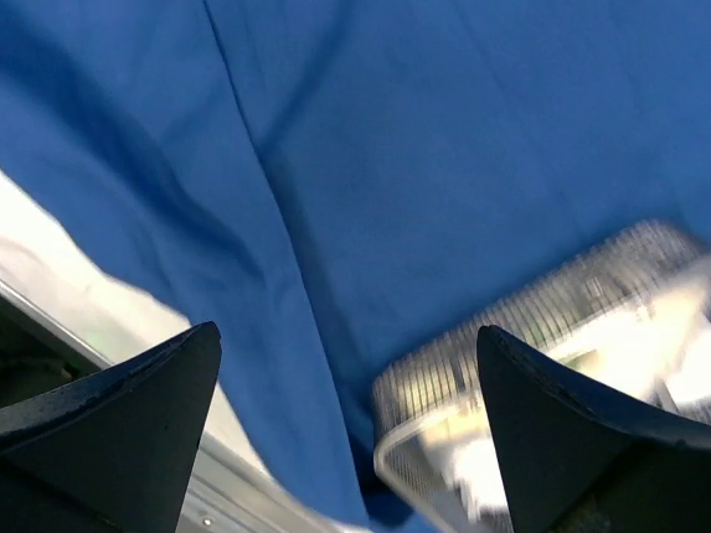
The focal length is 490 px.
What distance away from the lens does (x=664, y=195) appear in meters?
0.292

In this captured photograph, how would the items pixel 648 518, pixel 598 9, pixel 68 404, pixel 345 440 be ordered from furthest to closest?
1. pixel 345 440
2. pixel 598 9
3. pixel 68 404
4. pixel 648 518

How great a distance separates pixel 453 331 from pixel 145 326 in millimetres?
209

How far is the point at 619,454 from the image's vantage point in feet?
0.214

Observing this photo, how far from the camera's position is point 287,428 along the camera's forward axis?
299 millimetres

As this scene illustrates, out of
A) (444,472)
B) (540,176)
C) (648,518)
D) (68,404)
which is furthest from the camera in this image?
(444,472)

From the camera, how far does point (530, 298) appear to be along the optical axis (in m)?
0.309

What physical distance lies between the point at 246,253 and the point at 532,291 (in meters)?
0.182

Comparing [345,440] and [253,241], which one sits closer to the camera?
[253,241]

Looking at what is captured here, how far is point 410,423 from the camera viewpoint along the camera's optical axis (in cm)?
30.2

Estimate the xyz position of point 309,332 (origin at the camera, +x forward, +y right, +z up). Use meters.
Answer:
(0.293, -0.027, -0.040)

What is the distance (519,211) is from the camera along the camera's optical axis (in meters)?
0.295

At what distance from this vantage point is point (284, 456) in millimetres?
300

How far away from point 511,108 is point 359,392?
0.716ft

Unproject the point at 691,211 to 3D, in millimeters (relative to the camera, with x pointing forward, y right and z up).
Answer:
(297, 211, 35)

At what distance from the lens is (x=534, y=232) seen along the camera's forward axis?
11.88 inches

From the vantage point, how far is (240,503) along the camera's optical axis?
16.95 inches

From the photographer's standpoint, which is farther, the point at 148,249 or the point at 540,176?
the point at 540,176

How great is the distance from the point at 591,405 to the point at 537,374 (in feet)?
0.057

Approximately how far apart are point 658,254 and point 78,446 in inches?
11.90

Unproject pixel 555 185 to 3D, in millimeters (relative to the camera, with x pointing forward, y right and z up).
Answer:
(287, 119, 49)

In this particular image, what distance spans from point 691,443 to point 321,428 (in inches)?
10.41

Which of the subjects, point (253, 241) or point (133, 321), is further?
point (133, 321)
